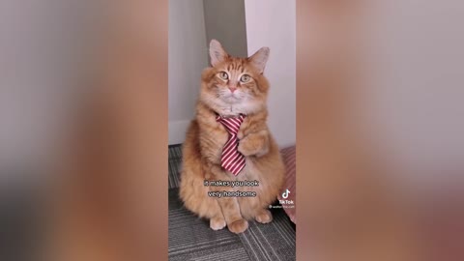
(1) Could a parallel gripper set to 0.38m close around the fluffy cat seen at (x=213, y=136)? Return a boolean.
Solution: True
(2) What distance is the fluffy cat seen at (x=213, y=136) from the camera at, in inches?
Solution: Approx. 33.7in.
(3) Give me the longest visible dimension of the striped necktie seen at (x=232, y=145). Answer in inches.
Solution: Approx. 5.0in.
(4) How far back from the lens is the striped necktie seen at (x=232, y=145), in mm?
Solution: Approx. 853mm.
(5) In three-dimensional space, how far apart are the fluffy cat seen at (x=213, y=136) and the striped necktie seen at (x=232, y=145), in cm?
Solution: Approx. 4.6cm.
